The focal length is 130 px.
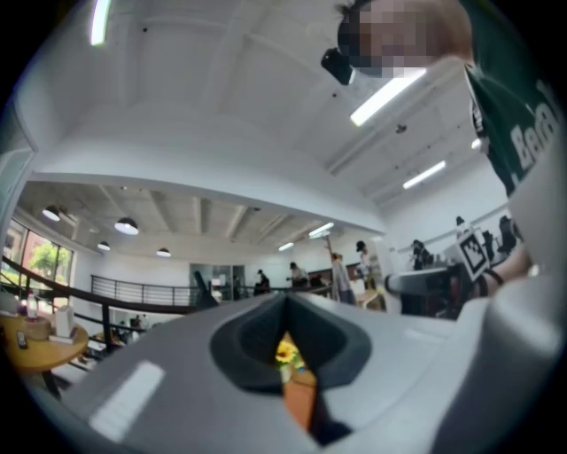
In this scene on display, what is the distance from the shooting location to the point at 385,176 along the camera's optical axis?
3284 mm

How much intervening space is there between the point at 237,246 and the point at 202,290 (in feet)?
21.512

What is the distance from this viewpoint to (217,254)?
616.5cm

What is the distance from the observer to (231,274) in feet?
21.197

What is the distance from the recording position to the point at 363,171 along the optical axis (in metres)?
3.191

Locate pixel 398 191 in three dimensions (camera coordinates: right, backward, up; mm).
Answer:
(3962, -3697, 1235)

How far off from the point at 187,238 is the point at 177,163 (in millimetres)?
5677

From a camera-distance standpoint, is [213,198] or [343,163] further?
[343,163]

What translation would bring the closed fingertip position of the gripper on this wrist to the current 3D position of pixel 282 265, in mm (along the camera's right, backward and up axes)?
(-100, -7415, -2202)

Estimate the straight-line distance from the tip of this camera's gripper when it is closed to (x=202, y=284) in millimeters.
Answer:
820

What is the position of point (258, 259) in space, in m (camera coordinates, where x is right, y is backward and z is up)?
(-1.397, -7.099, -1.793)

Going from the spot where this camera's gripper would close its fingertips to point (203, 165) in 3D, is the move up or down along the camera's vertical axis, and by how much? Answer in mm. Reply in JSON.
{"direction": "up", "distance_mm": 788}

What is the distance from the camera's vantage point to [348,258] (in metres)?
5.176

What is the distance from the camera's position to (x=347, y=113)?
188.0 cm

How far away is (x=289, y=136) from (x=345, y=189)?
190.9 cm

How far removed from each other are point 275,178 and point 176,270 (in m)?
6.134

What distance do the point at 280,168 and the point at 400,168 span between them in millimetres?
3568

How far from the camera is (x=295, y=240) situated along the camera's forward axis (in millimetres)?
6333

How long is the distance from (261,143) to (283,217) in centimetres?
299.3

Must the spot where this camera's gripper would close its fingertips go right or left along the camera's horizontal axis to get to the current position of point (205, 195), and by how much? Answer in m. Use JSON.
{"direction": "left", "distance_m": 0.916}

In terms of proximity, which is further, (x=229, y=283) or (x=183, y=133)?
(x=229, y=283)

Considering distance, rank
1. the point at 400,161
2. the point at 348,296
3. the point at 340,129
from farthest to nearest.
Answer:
the point at 400,161 → the point at 340,129 → the point at 348,296

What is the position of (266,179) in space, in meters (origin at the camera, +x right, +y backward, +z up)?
(-0.249, -1.818, 0.669)

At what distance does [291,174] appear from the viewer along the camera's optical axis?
2.187 m

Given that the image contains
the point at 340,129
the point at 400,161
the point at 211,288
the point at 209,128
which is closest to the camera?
the point at 209,128

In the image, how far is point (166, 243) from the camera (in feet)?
16.060
